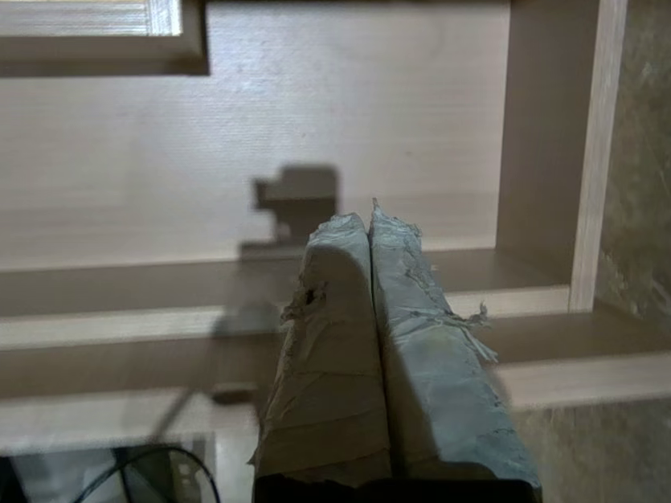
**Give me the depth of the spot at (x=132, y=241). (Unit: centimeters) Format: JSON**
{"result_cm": 40.5}

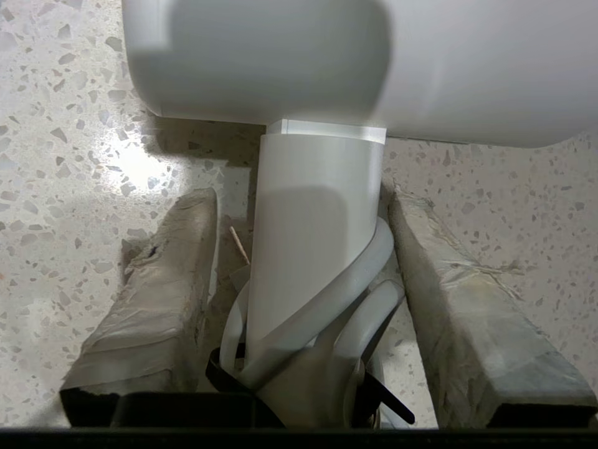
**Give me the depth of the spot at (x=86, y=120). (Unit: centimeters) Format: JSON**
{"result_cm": 12.8}

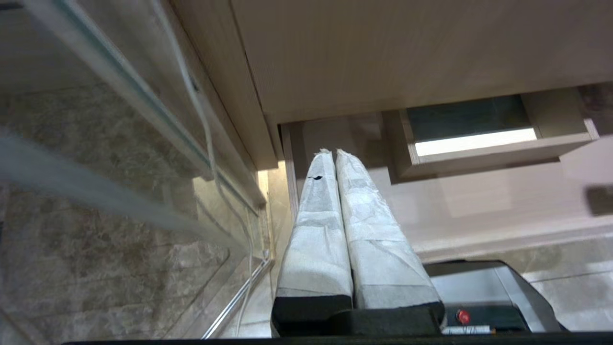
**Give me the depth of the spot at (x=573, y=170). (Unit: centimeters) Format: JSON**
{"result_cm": 73.6}

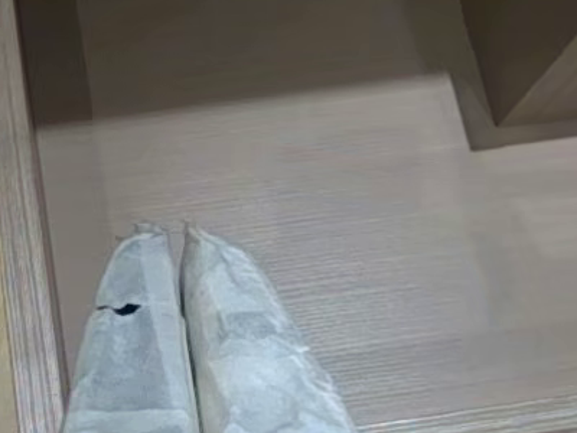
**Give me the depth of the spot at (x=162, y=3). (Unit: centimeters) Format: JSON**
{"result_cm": 50.3}

